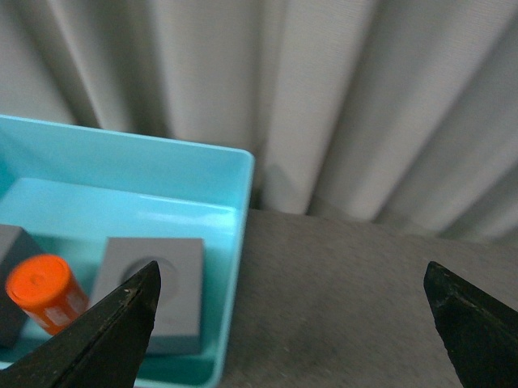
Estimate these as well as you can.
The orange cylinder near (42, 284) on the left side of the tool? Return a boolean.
true
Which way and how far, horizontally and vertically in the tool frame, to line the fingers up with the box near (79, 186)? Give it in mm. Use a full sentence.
In gripper coordinates, pointing the fingers straight at the box near (79, 186) calls for a shift of 248 mm to the left and 130 mm down.
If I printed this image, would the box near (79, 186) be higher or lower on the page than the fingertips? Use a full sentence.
In the image, the box near (79, 186) appears higher than the fingertips.
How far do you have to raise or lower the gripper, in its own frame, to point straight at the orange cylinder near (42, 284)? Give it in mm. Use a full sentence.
In the gripper's own frame, the vertical correction needed to align with the orange cylinder near (42, 284) is 127 mm down.
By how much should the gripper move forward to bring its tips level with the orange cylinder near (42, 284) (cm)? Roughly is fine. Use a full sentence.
The axial distance from the jaws to the orange cylinder near (42, 284) is 12 cm.
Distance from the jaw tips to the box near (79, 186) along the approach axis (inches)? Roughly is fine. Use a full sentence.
The axial distance from the jaws to the box near (79, 186) is 12 in.
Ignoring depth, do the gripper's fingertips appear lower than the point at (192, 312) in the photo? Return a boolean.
False.
